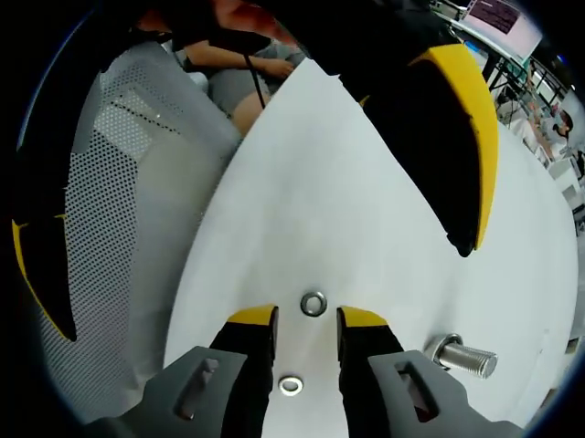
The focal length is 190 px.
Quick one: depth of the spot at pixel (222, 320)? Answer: 12.7cm
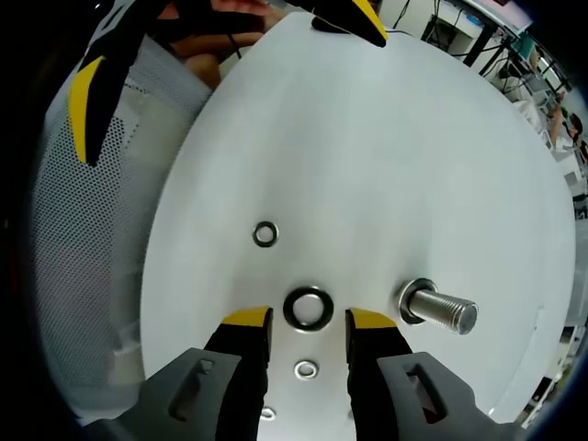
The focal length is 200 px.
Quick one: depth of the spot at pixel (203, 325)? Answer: 12.7cm
